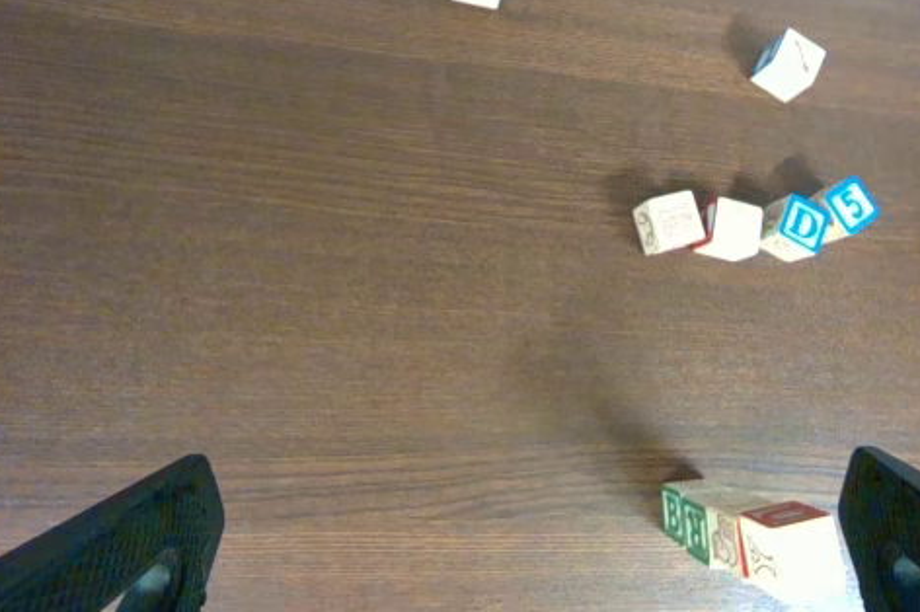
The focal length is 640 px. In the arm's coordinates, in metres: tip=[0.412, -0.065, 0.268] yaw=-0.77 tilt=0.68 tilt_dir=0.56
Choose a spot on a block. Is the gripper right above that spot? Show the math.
Block: pixel (792, 59)
Spot straight below the gripper: (440, 415)
Gap right in the image ≈ 0.219 m
Gap up in the image ≈ 0.231 m
Image right, in the arm's axes = (cos(yaw), sin(yaw)) = (cos(-0.77), sin(-0.77)) = (0.718, -0.696)
Image up, in the arm's axes = (-sin(yaw), cos(yaw)) = (0.696, 0.718)
Move = gap right × image right + gap up × image up = 0.219 × (0.718, -0.696) + 0.231 × (0.696, 0.718) = (0.318, 0.013) m
Target = tip + move = (0.412, -0.065) + (0.318, 0.013) = (0.730, -0.052) m
Distance to move = √(0.318² + 0.013²) = 0.318 m
Lined up (within 0.02 m)? 0.318 ≥ 0.02, so no
